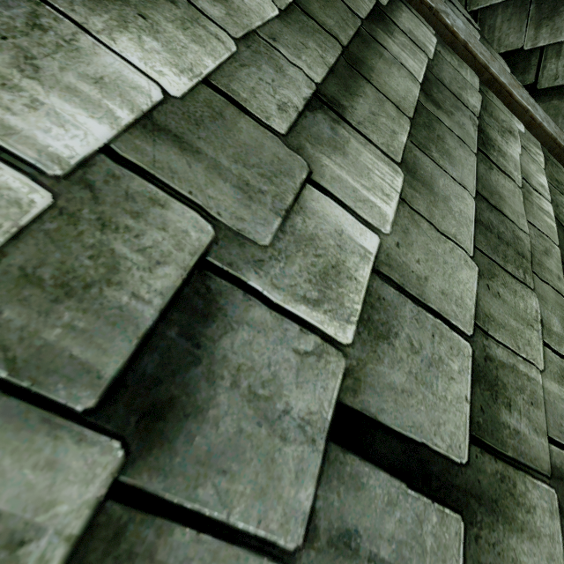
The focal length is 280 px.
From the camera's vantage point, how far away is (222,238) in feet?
4.00

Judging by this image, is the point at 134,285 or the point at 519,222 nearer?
the point at 134,285

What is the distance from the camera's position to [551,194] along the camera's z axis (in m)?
3.50

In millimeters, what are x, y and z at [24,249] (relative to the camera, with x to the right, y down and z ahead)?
(-812, -101, 888)

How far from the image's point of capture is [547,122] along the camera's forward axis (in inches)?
159

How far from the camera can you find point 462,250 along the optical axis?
2.07 metres

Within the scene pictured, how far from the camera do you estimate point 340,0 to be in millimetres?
2568

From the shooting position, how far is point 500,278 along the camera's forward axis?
220cm

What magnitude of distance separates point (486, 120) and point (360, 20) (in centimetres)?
191

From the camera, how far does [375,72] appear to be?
241 cm

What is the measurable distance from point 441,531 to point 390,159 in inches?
83.6

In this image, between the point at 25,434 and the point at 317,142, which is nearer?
the point at 25,434

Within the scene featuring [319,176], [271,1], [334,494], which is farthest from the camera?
[271,1]

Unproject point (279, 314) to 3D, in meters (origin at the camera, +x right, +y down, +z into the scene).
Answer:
(-0.01, 0.14, 1.22)

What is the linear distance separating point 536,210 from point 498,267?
1493 mm

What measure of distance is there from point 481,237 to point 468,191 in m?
0.44

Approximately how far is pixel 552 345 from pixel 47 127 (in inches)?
133

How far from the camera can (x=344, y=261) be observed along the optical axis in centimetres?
149

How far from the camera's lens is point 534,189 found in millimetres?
3291

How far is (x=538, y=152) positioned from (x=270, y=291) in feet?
15.6

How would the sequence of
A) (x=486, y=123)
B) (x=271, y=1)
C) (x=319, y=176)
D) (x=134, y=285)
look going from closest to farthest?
(x=134, y=285) → (x=319, y=176) → (x=271, y=1) → (x=486, y=123)

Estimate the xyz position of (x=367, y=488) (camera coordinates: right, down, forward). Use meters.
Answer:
(0.34, 0.82, 1.12)
